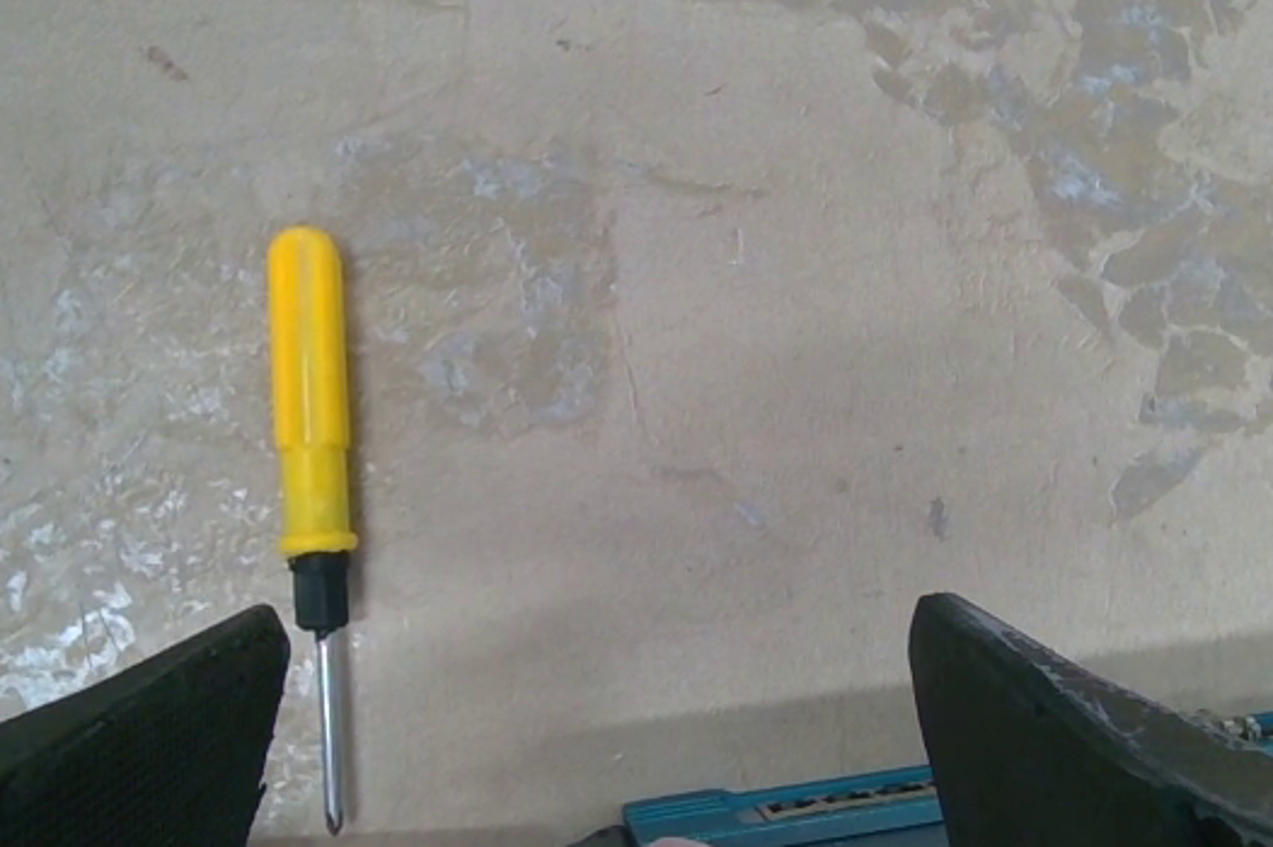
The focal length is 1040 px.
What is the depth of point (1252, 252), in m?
0.31
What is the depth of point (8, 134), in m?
0.26
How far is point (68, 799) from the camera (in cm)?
9.2
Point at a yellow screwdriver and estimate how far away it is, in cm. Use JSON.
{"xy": [306, 277], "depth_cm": 25.5}
